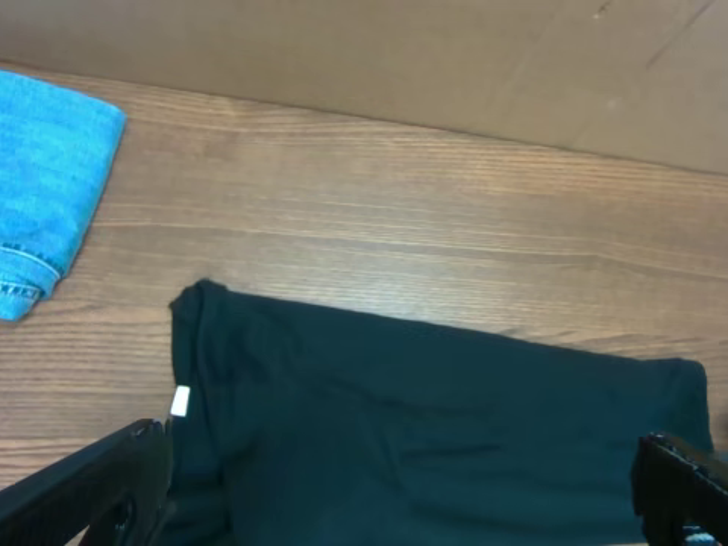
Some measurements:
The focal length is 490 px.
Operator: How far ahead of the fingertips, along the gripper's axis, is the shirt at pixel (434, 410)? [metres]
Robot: 0.333
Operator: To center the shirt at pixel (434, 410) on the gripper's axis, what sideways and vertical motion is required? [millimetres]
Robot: 31 right and 285 down
